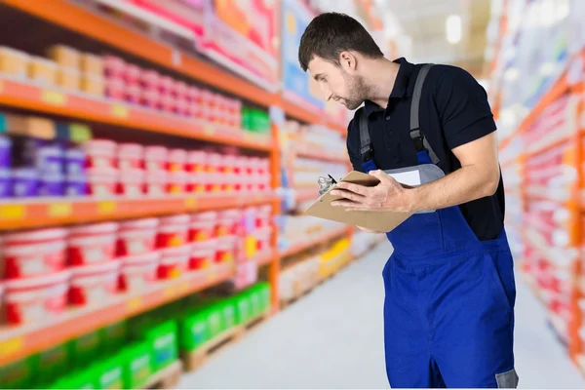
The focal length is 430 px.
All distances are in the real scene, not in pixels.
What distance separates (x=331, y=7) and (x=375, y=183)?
422 cm

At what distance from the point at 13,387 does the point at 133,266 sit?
28.9 inches

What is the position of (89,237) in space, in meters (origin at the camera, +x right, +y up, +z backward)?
(-0.96, -0.20, -2.03)

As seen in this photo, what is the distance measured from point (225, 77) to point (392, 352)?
7.58 ft

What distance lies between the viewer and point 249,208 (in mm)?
3461

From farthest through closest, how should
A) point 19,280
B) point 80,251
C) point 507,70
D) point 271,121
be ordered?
point 507,70 → point 271,121 → point 80,251 → point 19,280

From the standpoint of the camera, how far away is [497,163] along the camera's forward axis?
1146 mm

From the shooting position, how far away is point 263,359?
2.88 m

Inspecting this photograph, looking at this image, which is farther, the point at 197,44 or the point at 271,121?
the point at 271,121

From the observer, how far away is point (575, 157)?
9.21 feet

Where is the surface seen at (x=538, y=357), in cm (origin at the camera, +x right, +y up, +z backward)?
(169, -111, -294)

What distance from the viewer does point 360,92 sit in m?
1.35

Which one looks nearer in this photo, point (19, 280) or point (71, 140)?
point (19, 280)

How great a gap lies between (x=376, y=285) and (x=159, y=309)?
97.4 inches

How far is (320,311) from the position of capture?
12.9 ft

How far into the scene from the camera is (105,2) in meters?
1.99

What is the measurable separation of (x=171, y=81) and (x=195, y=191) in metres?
0.72

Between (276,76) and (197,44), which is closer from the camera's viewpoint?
(197,44)

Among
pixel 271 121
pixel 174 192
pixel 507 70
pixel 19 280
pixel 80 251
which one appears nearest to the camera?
pixel 19 280

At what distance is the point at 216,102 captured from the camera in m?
3.06

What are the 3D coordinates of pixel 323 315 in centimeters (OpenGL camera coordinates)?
(27, -107, -380)

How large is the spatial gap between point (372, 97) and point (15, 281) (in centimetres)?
155

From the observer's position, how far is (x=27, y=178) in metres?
1.75
